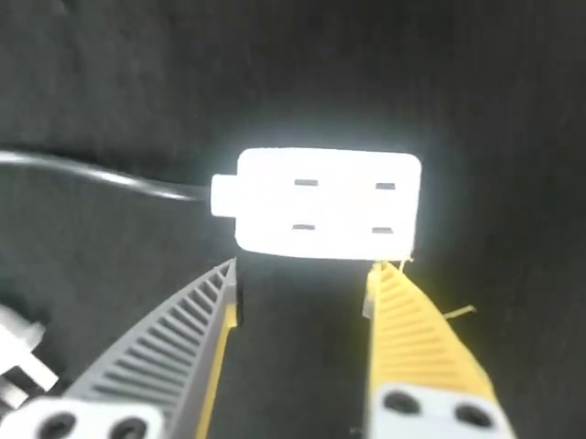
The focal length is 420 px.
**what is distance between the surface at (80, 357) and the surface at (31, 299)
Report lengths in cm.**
2.7

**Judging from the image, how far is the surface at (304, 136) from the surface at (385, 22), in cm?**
4.2

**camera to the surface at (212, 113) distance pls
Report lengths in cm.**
13.5

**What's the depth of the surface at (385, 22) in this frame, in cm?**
12.8

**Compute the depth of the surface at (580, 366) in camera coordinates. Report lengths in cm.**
15.3

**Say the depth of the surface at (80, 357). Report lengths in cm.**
15.2

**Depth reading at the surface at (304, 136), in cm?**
13.6

